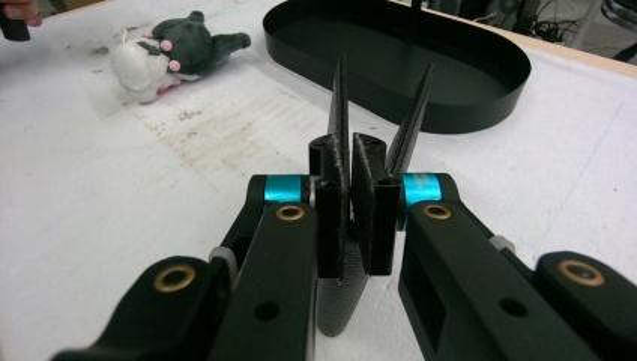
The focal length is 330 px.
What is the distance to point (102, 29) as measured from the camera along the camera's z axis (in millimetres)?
460

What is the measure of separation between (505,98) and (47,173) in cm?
37.2

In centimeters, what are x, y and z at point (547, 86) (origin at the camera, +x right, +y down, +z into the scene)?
(22.2, -9.0, 31.3)

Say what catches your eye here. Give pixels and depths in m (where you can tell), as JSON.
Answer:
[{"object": "case", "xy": [338, 119]}, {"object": "plush toy", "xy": [169, 51], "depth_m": 0.311}]

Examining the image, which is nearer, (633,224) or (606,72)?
(633,224)

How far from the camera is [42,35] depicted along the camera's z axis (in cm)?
45.7

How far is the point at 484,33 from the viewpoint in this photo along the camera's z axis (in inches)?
13.16

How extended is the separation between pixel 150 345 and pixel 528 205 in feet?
0.783

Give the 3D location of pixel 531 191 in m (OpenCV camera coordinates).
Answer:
(0.149, 0.008, 0.226)

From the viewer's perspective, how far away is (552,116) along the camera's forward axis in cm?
28.1

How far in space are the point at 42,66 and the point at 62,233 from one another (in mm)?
288

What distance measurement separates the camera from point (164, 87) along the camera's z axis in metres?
0.328

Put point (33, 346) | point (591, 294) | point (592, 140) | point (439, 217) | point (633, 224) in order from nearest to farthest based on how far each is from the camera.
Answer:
point (591, 294) → point (439, 217) → point (33, 346) → point (633, 224) → point (592, 140)

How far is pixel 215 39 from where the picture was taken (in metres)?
0.335

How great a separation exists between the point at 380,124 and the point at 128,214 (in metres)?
0.209

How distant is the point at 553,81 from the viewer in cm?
31.8

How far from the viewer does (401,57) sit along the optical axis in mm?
361
